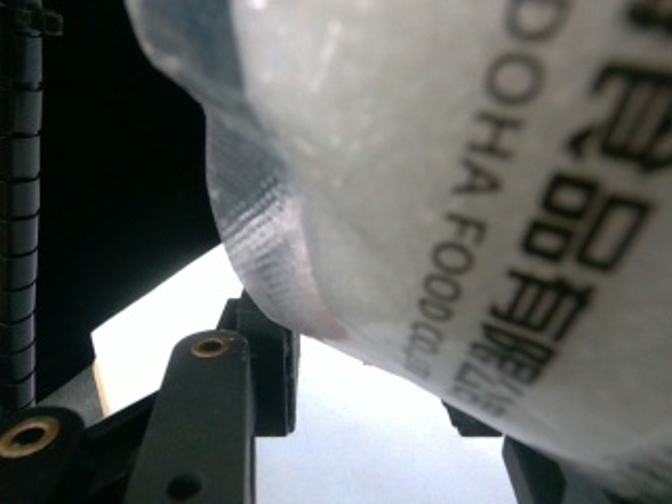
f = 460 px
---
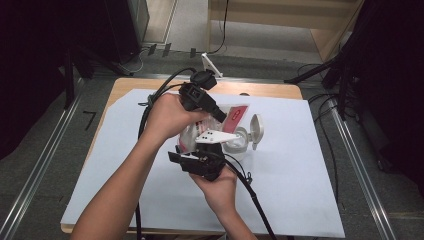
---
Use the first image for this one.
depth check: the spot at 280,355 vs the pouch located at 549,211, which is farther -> The spot at 280,355.
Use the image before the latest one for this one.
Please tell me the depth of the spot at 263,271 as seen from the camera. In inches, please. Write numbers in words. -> Three inches.
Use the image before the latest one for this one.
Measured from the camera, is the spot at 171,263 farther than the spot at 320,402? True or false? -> True.
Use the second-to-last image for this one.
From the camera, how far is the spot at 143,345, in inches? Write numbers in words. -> Fourteen inches.
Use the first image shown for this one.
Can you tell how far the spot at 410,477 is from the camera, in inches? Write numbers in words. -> Nine inches.
